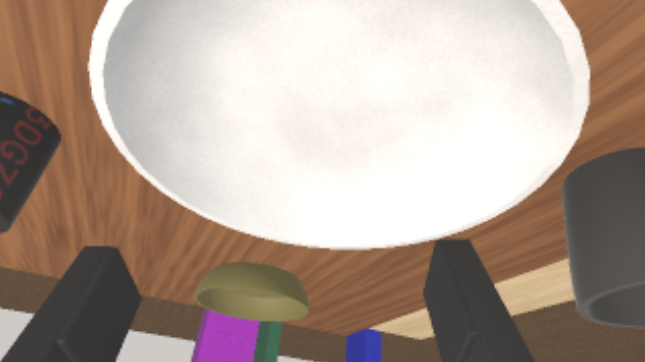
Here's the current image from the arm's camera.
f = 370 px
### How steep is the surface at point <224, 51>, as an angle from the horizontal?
16 degrees

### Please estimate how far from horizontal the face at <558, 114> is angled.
58 degrees

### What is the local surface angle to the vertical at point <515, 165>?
37 degrees

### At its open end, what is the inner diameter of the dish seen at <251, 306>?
7.4cm

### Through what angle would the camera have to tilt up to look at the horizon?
34 degrees

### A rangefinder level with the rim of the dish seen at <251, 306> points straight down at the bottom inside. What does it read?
1.5cm

